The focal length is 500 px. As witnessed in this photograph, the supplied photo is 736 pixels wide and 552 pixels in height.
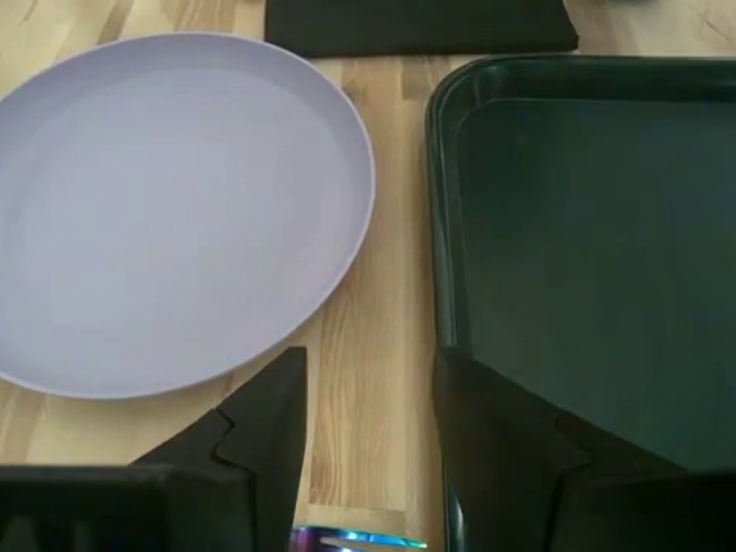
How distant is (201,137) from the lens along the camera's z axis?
32.0 cm

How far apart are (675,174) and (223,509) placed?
35.5 cm

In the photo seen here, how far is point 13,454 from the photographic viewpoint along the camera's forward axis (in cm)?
22.1

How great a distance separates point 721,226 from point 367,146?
211 millimetres

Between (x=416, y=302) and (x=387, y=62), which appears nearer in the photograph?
(x=416, y=302)

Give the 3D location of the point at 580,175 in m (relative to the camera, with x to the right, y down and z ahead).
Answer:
(0.130, -0.062, 0.321)

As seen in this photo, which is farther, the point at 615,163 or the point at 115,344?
the point at 615,163

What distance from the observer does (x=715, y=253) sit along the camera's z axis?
29.7cm

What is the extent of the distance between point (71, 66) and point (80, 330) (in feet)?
0.596

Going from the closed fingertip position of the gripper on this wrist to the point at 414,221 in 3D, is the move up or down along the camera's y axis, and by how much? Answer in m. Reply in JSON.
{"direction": "up", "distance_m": 0.052}

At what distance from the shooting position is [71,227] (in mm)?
284

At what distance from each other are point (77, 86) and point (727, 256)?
1.350ft

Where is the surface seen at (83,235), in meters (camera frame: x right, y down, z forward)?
(-0.169, -0.024, 0.282)

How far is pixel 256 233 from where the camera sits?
0.288m

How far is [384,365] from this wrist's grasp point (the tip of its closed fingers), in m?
0.148

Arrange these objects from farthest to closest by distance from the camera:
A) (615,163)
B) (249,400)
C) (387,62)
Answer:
1. (387,62)
2. (615,163)
3. (249,400)

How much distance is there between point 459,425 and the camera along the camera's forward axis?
0.090m

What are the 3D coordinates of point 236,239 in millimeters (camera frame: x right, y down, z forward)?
(-77, -21, 286)

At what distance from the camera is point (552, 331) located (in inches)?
10.52

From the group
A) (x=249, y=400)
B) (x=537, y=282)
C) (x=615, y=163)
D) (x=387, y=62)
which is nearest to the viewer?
(x=249, y=400)

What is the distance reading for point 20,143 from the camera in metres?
0.296

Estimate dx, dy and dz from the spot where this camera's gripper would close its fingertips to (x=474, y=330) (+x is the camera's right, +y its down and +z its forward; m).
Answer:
(0.054, 0.009, 0.156)

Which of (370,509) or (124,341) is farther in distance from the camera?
(124,341)

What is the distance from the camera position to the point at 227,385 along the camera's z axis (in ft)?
0.805

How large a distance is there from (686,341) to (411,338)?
141 mm

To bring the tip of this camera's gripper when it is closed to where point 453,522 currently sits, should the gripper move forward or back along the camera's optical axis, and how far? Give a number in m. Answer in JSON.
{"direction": "forward", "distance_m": 0.106}

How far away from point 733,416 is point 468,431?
0.758ft
